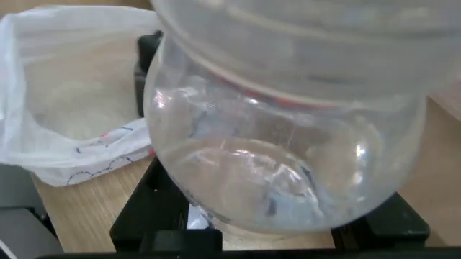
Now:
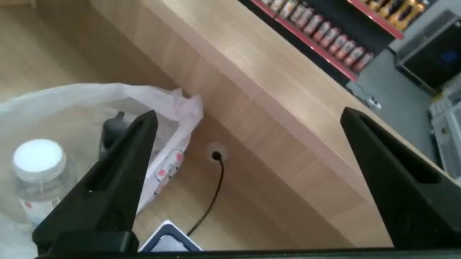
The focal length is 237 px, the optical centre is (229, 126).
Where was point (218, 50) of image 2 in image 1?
out of view
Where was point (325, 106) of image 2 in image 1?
out of view
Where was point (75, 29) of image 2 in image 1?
out of view
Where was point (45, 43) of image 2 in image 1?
out of view
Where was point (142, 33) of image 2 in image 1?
out of view
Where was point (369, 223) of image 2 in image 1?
out of view
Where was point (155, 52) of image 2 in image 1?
out of view
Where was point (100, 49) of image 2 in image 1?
out of view
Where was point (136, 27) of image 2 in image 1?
out of view
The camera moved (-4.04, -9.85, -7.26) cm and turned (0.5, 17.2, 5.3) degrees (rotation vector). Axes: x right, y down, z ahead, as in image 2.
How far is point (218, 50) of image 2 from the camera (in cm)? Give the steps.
Same point in image 1: out of view, so can't triangulate
Depth by eye ≈ 25.8 cm
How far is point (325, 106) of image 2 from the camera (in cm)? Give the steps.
Same point in image 1: out of view, so can't triangulate
Depth by eye ≈ 27.1 cm
